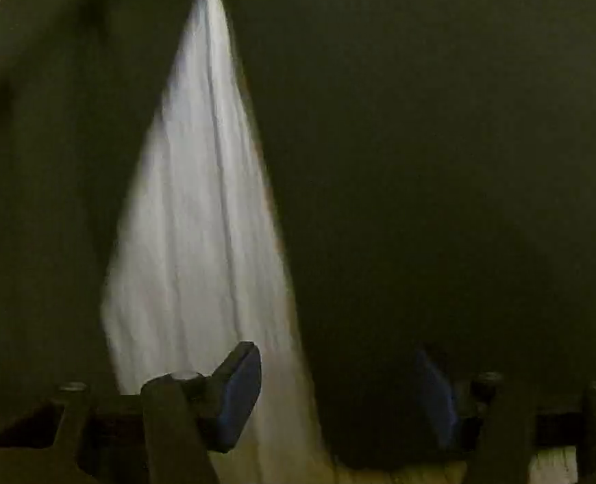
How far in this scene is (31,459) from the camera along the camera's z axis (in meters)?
0.068

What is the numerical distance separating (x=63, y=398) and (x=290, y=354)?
0.098 m

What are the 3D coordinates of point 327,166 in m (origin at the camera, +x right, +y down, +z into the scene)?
(0.011, -0.029, 0.198)

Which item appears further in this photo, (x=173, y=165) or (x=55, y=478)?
(x=173, y=165)

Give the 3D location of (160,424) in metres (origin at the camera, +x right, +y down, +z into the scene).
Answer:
(-0.025, 0.032, 0.086)

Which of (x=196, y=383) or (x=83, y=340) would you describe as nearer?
(x=196, y=383)

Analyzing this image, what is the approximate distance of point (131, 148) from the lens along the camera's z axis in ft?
0.616

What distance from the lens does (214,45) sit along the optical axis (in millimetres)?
206

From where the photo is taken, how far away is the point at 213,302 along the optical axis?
0.180 m

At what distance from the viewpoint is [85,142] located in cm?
18.3

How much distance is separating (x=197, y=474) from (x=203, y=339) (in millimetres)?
107

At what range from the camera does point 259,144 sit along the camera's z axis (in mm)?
199

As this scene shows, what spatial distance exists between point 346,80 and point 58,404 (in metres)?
0.163

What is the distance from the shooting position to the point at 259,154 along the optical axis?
0.197 meters

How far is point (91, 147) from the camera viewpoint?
0.601 ft

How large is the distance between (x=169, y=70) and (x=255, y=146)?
0.163 feet

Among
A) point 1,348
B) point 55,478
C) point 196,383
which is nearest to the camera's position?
point 55,478

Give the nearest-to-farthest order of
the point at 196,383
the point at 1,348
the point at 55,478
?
the point at 55,478
the point at 196,383
the point at 1,348

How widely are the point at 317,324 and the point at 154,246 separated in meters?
0.065

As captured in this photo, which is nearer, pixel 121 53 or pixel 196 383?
pixel 196 383

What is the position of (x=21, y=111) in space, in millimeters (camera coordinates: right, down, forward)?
(-110, -51, 177)

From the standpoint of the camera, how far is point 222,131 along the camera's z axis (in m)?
0.197

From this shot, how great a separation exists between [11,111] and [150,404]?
0.144 meters
